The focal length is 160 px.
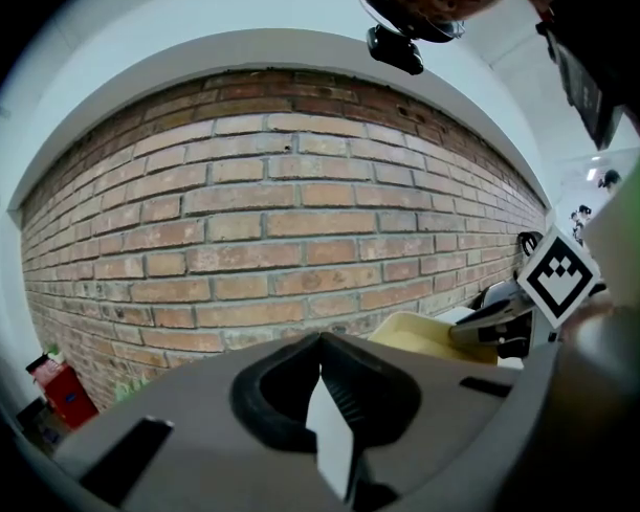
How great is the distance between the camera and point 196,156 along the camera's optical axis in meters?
0.247

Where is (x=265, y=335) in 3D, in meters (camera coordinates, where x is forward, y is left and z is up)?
(0.296, 0.112, -0.165)

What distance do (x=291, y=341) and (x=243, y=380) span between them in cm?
4.3

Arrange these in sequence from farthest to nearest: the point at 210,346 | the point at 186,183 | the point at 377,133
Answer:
the point at 377,133 → the point at 210,346 → the point at 186,183

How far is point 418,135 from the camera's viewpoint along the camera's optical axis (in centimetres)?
35.4

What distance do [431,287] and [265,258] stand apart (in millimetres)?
428

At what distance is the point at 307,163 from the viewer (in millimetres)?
297

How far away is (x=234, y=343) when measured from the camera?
282 mm

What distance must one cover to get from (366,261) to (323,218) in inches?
5.10

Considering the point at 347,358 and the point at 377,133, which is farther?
the point at 377,133

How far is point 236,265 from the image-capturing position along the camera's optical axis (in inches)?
10.96

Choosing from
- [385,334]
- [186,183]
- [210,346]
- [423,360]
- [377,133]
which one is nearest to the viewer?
[423,360]

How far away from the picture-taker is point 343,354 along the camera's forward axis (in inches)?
3.12

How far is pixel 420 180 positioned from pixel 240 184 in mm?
435

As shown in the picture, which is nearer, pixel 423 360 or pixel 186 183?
pixel 423 360

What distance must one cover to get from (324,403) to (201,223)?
0.378 m

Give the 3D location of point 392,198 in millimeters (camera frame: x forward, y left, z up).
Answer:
(341, -169, 135)

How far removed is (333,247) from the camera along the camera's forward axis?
0.316 metres

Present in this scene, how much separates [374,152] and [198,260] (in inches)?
17.69

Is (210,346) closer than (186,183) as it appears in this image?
No

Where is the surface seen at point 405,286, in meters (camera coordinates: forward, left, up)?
(0.360, -0.212, -0.075)

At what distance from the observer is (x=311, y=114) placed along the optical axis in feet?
0.952

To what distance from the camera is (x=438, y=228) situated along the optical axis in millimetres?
378
